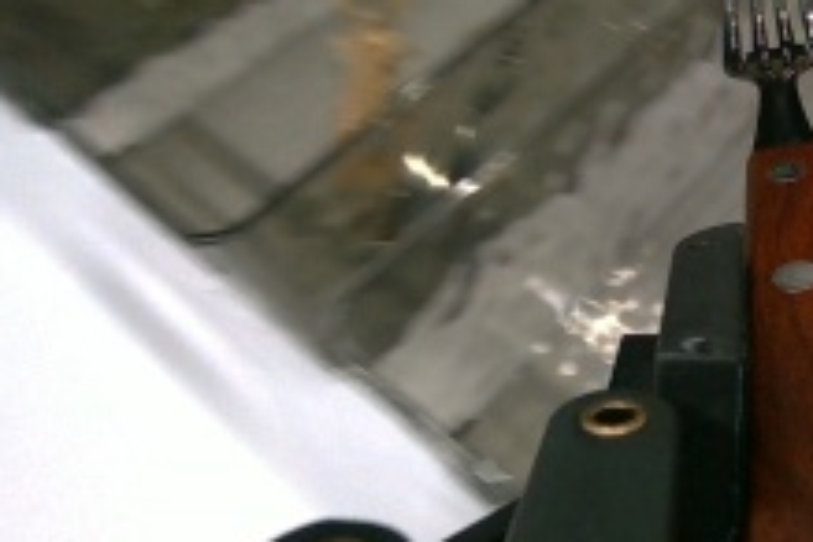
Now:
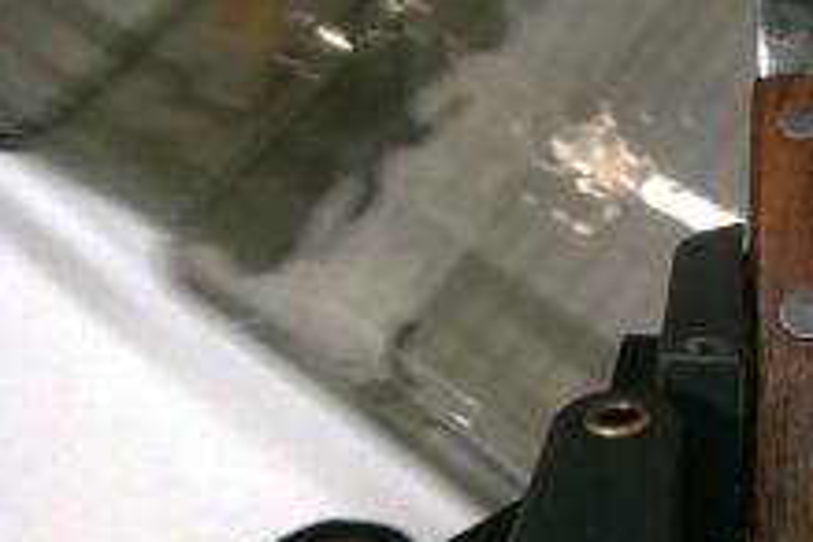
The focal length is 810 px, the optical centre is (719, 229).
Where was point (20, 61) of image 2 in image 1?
[165, 183]
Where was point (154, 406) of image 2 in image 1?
[243, 478]
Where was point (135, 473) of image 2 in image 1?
[219, 536]
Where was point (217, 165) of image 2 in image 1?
[341, 271]
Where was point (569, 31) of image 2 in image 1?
[625, 186]
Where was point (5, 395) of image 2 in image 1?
[115, 460]
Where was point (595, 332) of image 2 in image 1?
hidden
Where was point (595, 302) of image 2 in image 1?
hidden
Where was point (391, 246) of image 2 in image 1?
[462, 353]
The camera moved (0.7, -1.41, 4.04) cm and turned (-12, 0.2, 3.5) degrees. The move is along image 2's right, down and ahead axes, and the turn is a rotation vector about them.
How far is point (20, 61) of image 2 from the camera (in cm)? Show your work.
Match in image 1: (165, 183)
Lens distortion: small
With the camera's turn undone = (165, 183) rotated by (12, -0.2, -3.5) degrees = (137, 44)
Disparity in x = 137 - 20 = 117 px
Pixels from centre = 137 - 719 = -582 px
Depth = (focal length * move right - pixels from centre * move ahead) / disparity = (810 * 0.7 - (-582) * 4.04) / 117 = (567 - (-2351.28)) / 117 = 2918.28 / 117 = 24.9 cm
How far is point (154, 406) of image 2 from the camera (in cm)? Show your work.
Match in image 1: (243, 478)
Lens distortion: small
With the camera's turn undone = (243, 478) rotated by (12, -0.2, -3.5) degrees = (271, 329)
Disparity in x = 271 - 154 = 117 px
Pixels from centre = 271 - 719 = -448 px
Depth = (focal length * move right - pixels from centre * move ahead) / disparity = (810 * 0.7 - (-448) * 4.04) / 117 = (567 - (-1809.92)) / 117 = 2376.92 / 117 = 20.3 cm
